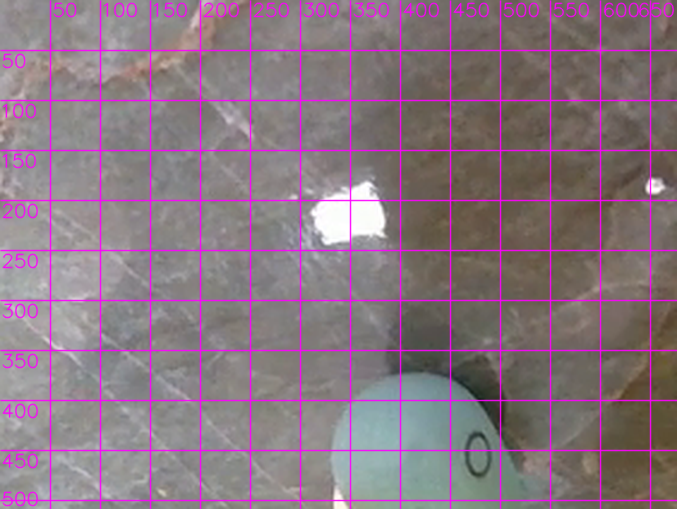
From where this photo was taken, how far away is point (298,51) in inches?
2.9 inches
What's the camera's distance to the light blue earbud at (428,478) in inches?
3.4 inches
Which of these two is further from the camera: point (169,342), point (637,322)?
point (169,342)
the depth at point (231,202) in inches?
3.5 inches
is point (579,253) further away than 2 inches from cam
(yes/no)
yes
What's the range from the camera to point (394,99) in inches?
2.9 inches
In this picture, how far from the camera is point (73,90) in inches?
3.4 inches
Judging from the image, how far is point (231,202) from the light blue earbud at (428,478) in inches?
1.2 inches
